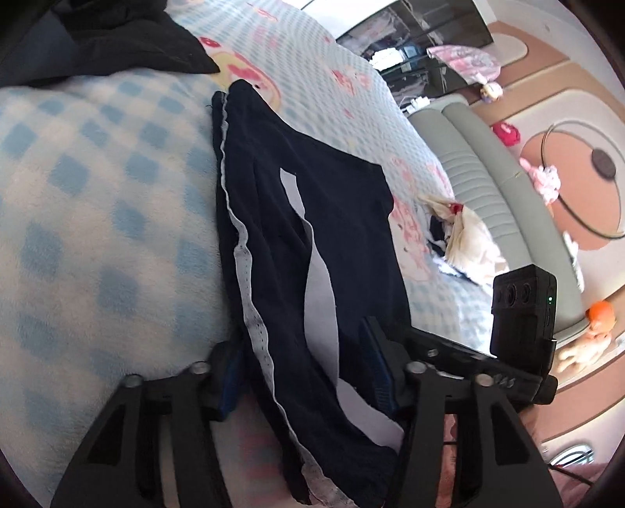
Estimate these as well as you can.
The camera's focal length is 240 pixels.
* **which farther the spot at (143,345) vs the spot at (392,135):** spot at (392,135)
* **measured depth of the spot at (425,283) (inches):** 12.2
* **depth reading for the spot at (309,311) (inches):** 4.5
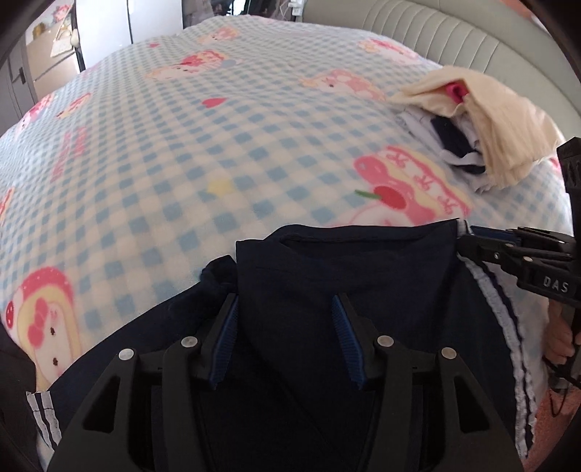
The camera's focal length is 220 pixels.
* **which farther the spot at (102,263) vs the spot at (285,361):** spot at (102,263)
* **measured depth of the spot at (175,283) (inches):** 4.8
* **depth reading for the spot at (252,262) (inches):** 4.9
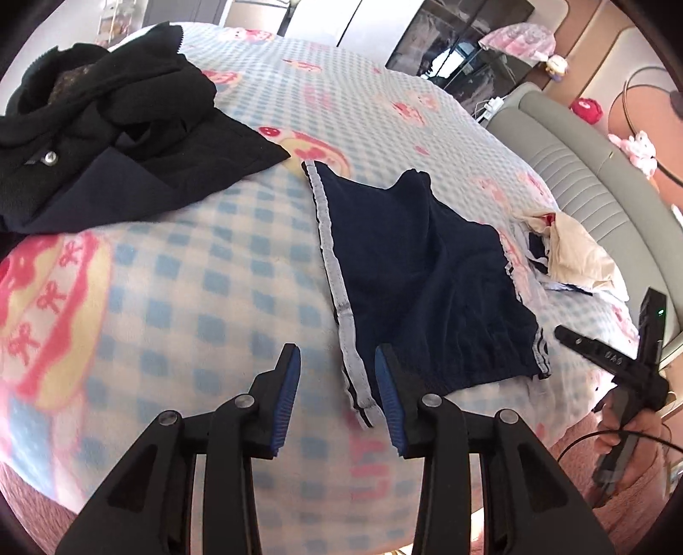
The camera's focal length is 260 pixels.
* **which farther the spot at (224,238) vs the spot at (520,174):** spot at (520,174)
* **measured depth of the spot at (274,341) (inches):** 5.8
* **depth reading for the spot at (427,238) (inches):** 10.5
